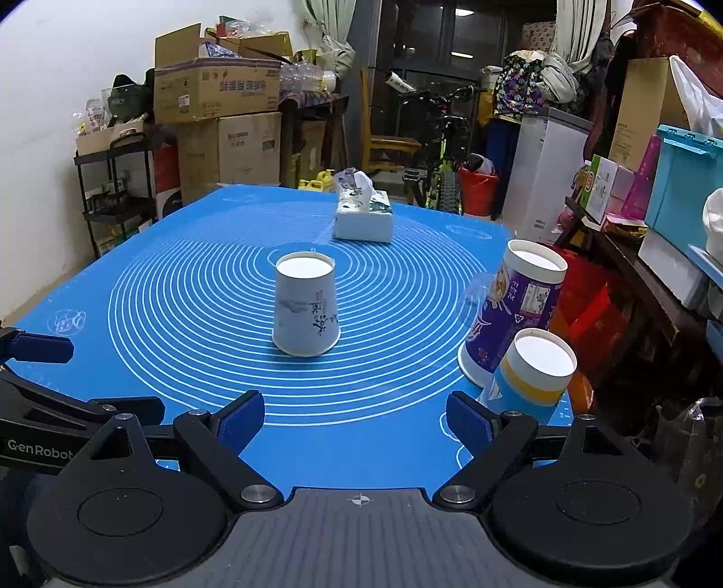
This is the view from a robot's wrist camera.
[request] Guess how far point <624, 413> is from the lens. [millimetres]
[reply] roughly 674 mm
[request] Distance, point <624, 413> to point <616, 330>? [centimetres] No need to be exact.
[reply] roughly 23 cm
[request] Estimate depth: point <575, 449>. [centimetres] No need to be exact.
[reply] roughly 7 cm
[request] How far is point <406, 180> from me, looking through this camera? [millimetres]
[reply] roughly 1330 mm
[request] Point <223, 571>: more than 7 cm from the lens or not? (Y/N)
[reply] N
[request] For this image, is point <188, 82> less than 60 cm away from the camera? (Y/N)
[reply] N
